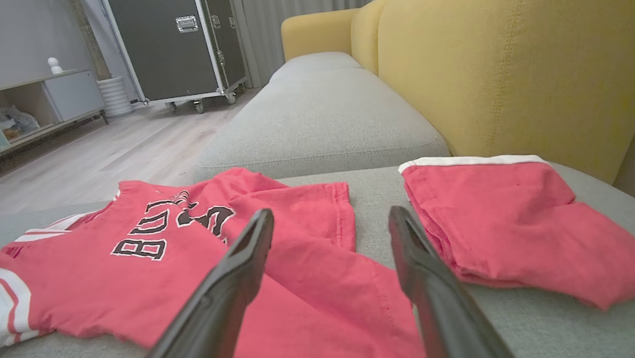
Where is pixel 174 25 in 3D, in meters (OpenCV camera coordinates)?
(-1.106, -1.187, 2.276)

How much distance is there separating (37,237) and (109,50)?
3616 mm

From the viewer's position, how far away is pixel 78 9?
2.626 metres

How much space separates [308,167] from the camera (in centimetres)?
56.3

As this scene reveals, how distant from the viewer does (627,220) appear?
0.825ft

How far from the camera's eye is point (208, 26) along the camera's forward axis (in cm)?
231.9

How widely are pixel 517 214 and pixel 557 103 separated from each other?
1.245 ft

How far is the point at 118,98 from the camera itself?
9.528ft

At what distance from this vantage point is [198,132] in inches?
80.84

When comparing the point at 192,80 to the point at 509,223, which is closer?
the point at 509,223

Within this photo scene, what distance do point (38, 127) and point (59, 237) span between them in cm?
264.6

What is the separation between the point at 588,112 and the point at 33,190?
2.214 meters

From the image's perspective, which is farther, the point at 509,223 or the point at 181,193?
the point at 181,193

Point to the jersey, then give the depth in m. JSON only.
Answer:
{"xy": [102, 276], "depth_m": 0.239}

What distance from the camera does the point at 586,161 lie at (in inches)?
19.56

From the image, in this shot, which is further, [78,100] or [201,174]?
[78,100]

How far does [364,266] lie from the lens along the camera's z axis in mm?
181

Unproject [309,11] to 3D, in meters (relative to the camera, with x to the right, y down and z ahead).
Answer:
(-0.091, -1.842, 3.214)
